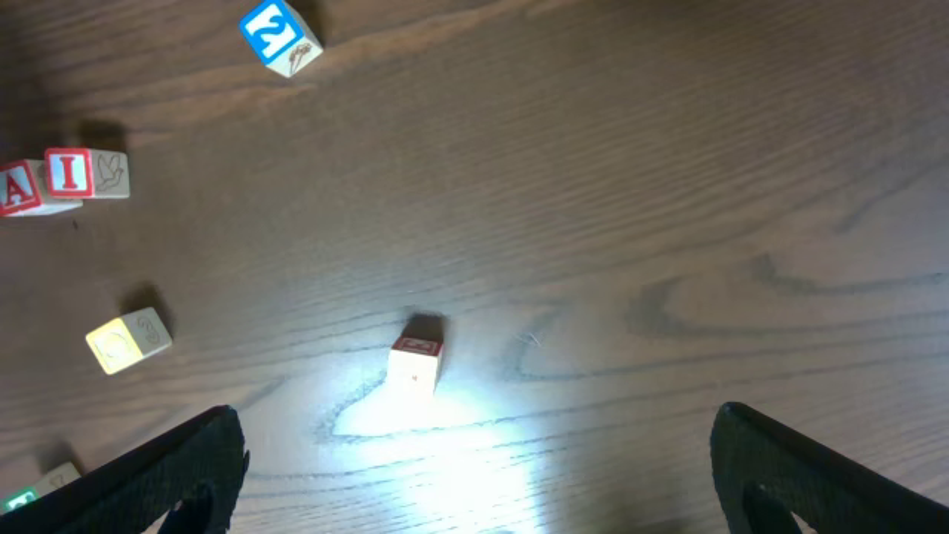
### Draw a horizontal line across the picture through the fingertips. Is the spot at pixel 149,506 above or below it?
Below.

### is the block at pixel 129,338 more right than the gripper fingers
No.

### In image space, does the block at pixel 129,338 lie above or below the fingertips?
Above.

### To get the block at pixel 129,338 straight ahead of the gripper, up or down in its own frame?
Down.

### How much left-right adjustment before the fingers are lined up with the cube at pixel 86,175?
Left 237 mm.

